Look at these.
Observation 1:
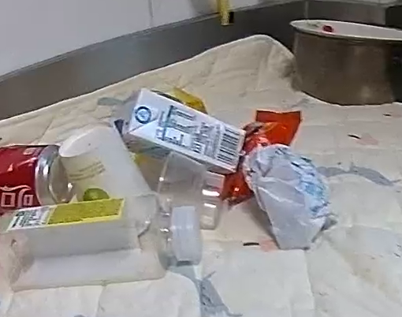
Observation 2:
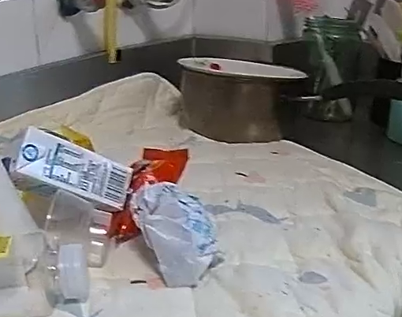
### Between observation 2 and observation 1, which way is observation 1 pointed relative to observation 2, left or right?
Left

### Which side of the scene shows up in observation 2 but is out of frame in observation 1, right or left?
Right

